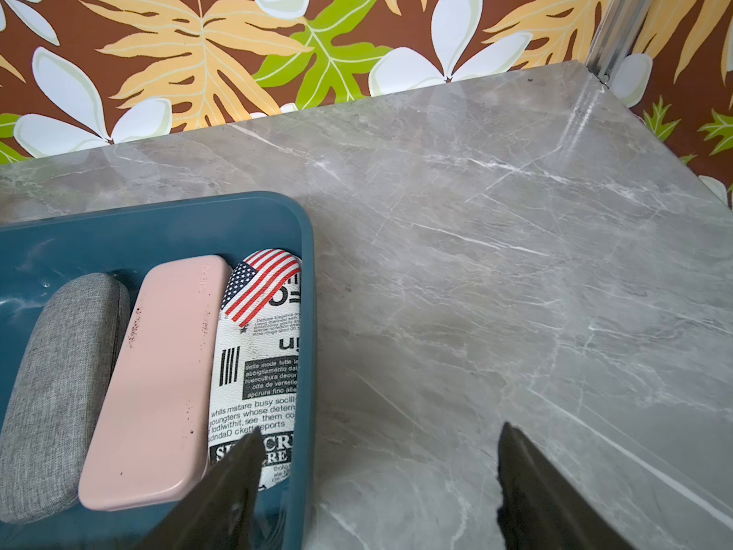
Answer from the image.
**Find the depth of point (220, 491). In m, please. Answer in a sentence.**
I'd estimate 0.072 meters.

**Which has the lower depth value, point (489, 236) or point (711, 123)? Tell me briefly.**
Should be point (489, 236).

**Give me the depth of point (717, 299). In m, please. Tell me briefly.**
Around 0.232 meters.

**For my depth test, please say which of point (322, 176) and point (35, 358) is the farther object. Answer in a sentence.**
Point (322, 176) is further.

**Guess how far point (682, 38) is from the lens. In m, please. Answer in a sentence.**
I'd estimate 0.351 meters.

